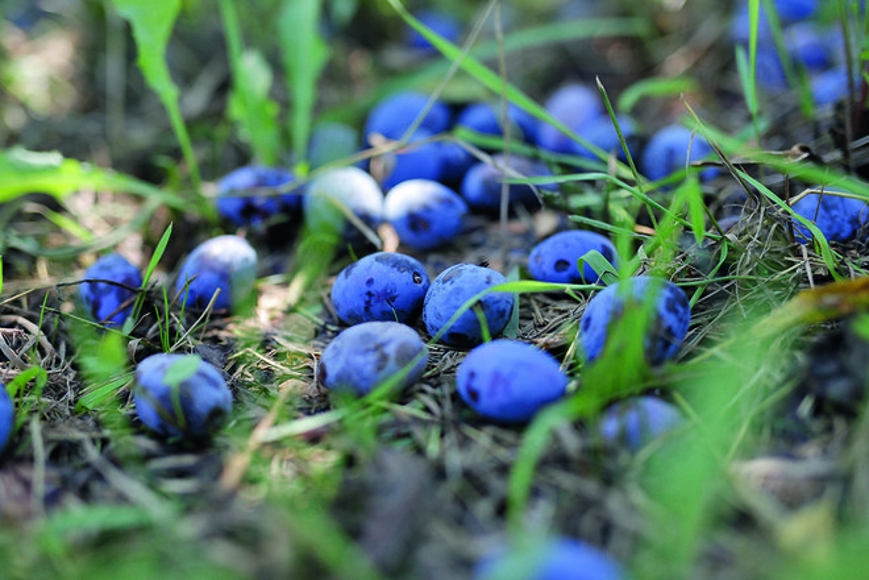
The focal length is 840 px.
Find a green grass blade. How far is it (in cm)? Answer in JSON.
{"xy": [149, 276], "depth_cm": 33.0}
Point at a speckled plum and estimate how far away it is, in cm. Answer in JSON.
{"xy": [510, 380], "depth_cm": 26.9}
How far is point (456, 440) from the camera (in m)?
0.275
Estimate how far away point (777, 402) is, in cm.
27.2
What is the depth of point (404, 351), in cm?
29.0
